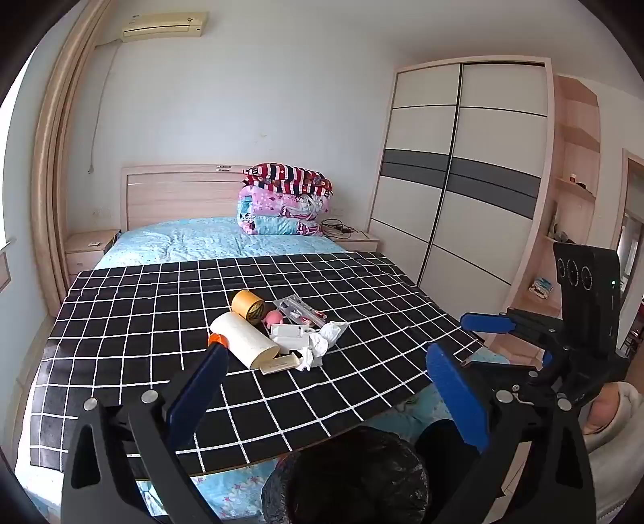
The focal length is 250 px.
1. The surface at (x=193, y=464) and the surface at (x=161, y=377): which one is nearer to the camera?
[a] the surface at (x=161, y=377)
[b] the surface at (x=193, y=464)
[b]
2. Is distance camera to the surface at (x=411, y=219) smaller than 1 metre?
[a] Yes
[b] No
[b]
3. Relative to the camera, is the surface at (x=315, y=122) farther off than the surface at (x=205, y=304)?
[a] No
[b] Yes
[b]
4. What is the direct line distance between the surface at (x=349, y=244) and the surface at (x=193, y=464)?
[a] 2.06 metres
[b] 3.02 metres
[a]
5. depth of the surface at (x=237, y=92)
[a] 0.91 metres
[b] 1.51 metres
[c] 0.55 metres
[b]
